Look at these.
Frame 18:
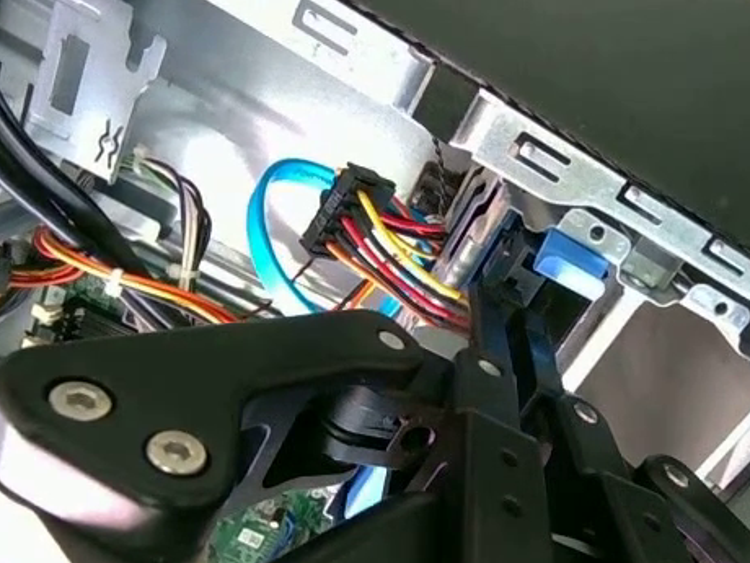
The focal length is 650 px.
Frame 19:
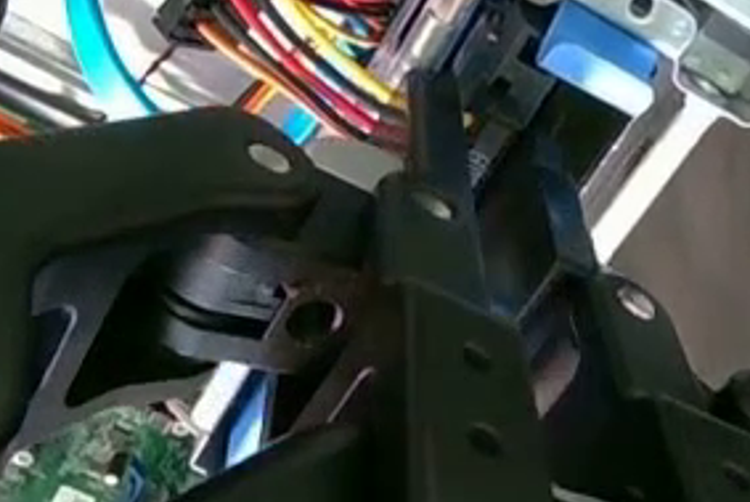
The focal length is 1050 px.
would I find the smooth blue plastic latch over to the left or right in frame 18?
Right

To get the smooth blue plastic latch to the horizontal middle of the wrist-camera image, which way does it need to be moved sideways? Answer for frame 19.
Left

